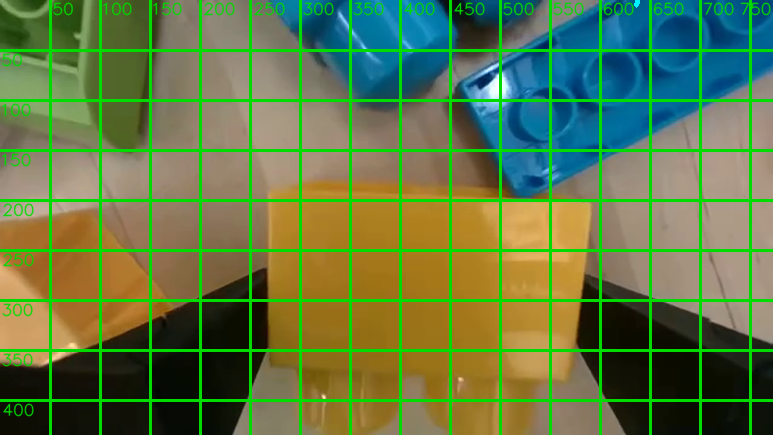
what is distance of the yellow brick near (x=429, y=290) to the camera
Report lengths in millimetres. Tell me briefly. Estimated at 79 millimeters.
